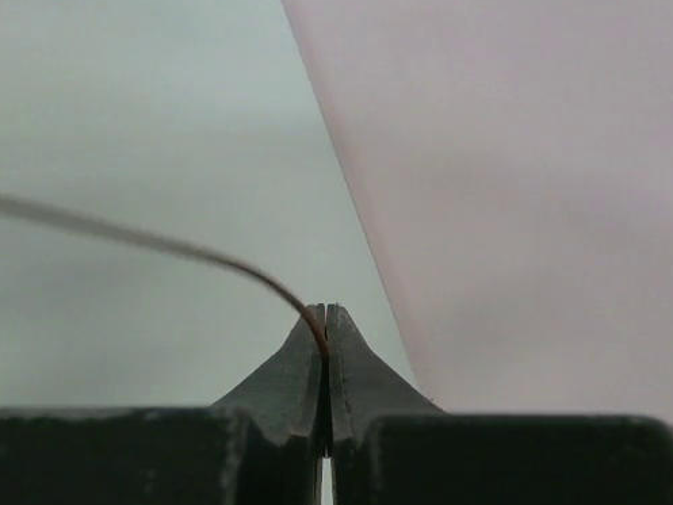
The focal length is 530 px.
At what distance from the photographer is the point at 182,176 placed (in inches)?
19.70

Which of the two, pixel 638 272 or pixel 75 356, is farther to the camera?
pixel 638 272

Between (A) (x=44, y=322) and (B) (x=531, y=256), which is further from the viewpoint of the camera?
(B) (x=531, y=256)

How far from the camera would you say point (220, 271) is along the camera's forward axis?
49.4cm

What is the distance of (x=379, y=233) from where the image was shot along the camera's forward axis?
2.061 feet

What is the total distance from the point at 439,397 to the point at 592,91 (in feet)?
1.16

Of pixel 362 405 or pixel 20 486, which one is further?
pixel 362 405

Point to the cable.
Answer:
(134, 238)

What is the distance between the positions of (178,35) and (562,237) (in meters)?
0.44

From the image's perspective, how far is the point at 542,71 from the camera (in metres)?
0.47

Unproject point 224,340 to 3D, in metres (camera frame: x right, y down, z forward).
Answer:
(-0.102, 0.078, 0.475)

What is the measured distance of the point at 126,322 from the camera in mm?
423

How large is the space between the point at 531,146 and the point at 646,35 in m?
0.12

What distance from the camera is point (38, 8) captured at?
45.9 cm

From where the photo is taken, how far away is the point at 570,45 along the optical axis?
1.488ft

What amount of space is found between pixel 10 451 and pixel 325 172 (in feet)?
2.00

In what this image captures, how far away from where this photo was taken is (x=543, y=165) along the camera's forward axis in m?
0.48

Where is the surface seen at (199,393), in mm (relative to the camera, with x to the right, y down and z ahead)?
(-116, 118, 443)
